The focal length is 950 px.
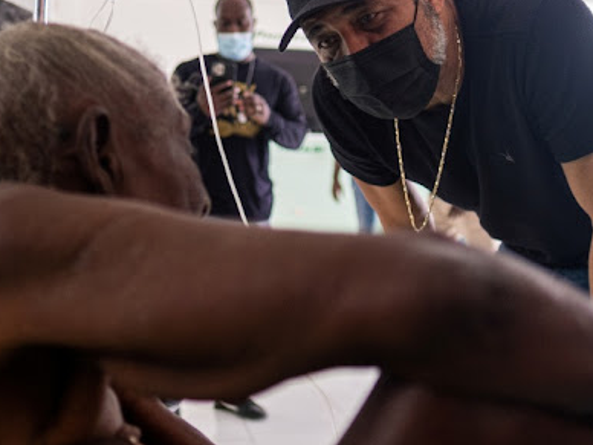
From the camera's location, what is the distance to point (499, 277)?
704 millimetres

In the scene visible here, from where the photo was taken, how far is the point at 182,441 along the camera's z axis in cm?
120

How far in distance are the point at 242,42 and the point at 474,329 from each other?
3.44 meters

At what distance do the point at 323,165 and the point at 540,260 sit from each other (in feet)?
26.2

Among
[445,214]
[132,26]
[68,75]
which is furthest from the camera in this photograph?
[132,26]

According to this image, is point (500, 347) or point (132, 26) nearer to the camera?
point (500, 347)

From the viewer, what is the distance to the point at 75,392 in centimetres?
86

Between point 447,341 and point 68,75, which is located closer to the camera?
point 447,341

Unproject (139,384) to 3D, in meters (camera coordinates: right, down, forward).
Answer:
(-0.12, 0.13, 0.76)

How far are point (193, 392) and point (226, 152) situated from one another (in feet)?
10.4

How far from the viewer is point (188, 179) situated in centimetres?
97

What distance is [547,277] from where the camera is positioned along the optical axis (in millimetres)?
744

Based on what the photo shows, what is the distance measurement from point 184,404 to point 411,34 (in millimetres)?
2272

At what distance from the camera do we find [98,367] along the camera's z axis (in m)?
0.87

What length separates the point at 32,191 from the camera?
30.0 inches

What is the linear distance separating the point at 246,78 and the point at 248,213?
0.59 m

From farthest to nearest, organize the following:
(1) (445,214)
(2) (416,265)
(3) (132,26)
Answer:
(3) (132,26)
(1) (445,214)
(2) (416,265)

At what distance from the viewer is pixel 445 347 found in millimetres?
696

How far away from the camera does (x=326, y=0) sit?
5.15ft

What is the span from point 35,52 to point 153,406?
0.49 m

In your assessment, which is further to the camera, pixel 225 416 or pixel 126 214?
pixel 225 416

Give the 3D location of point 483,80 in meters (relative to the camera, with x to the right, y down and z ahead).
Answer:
(0.33, -0.25, 1.71)

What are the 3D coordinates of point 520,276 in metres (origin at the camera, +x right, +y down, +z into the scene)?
(0.17, 0.04, 0.72)
